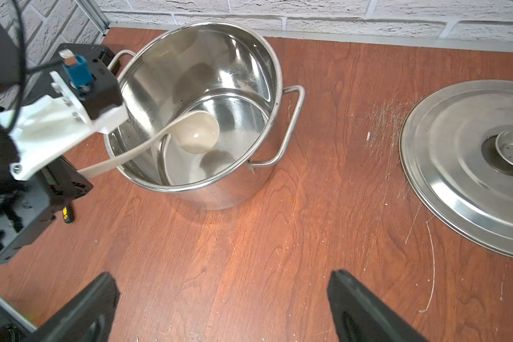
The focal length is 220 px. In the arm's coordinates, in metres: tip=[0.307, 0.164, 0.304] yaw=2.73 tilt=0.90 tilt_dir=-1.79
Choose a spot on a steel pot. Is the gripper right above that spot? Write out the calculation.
Steel pot: at (207, 67)
Spot straight below the gripper: (267, 269)
Offset right in the image ≈ -0.088 m
Offset up in the image ≈ 0.332 m
Image right, in the arm's axes = (cos(yaw), sin(yaw)) = (cos(2.73), sin(2.73)) = (-0.916, 0.400)
Image up, in the arm's axes = (-sin(yaw), cos(yaw)) = (-0.400, -0.916)
Move = offset right × image right + offset up × image up = -0.088 × (-0.916, 0.400) + 0.332 × (-0.400, -0.916) = (-0.052, -0.339) m
Goal = tip + move = (0.307, 0.164) + (-0.052, -0.339) = (0.255, -0.175) m
Distance to move = √((-0.052)² + (-0.339)²) = 0.343 m
Lined up (within 0.02 m)? 0.343 ≥ 0.02, so no
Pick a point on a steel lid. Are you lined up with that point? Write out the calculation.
Steel lid: at (472, 180)
Spot straight below the gripper: (267, 269)
Offset right in the image ≈ 0.301 m
Offset up in the image ≈ 0.115 m
Image right, in the arm's axes = (cos(yaw), sin(yaw)) = (cos(2.73), sin(2.73)) = (-0.916, 0.400)
Image up, in the arm's axes = (-sin(yaw), cos(yaw)) = (-0.400, -0.916)
Move = offset right × image right + offset up × image up = 0.301 × (-0.916, 0.400) + 0.115 × (-0.400, -0.916) = (-0.322, 0.015) m
Goal = tip + move = (0.307, 0.164) + (-0.322, 0.015) = (-0.015, 0.179) m
Distance to move = √((-0.322)² + 0.015²) = 0.322 m
Lined up (within 0.02 m)? 0.322 ≥ 0.02, so no
